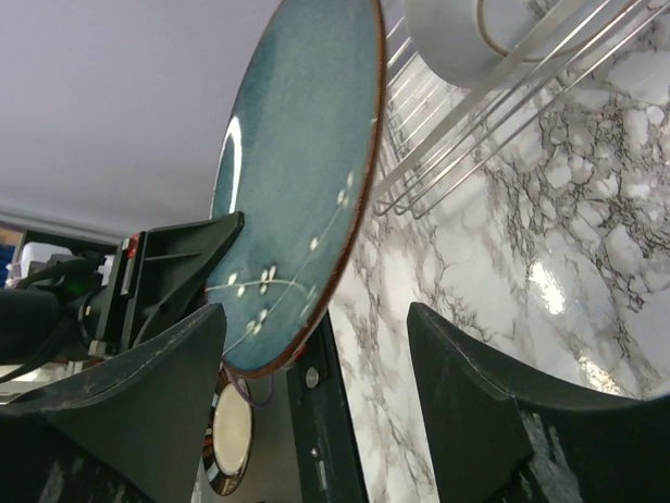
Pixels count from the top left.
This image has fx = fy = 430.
Input: Which lies at the greater depth: pixel (573, 34) or pixel (480, 232)? Answer in a sentence.
Output: In terms of distance to the camera, between pixel (573, 34) and pixel (480, 232) the larger belongs to pixel (480, 232).
Input: Estimate how far from the lens pixel (470, 156) is. Answer in a sentence.
Output: Measured from the camera, pixel (470, 156) is 18.8 in away.
Input: Give the depth of pixel (271, 74) relative to the camera. Answer in a sentence.
Output: Pixel (271, 74) lies at roughly 10.4 in from the camera.
Input: Could you estimate how far pixel (72, 331) is from the camera? Answer in a sentence.
Output: The distance from the camera to pixel (72, 331) is 13.1 in.
Input: Pixel (322, 136): more than 20 in from the lens or not?
Output: No.
Input: distance from camera to pixel (398, 97)? Answer in a sentence.
Output: Relative to the camera, pixel (398, 97) sits at a depth of 23.8 in.
